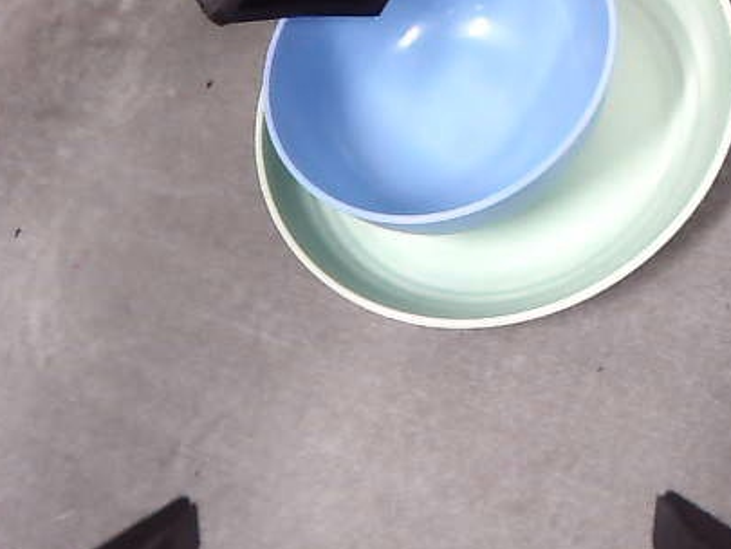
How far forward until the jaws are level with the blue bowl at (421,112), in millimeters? About 277 millimeters.
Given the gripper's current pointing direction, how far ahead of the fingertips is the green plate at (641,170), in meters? 0.227 meters or so.
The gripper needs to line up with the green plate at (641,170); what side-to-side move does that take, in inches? Roughly 3.4 inches right for the green plate at (641,170).
